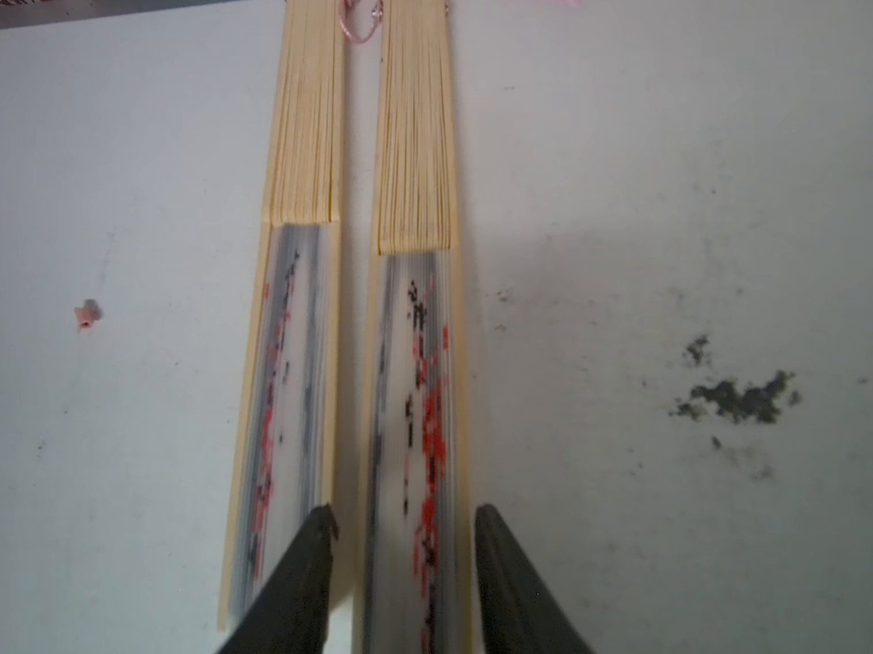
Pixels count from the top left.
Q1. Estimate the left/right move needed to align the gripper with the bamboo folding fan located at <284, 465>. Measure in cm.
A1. Around 3.4 cm to the left.

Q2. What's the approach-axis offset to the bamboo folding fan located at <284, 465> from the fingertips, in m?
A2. 0.016 m along the approach axis.

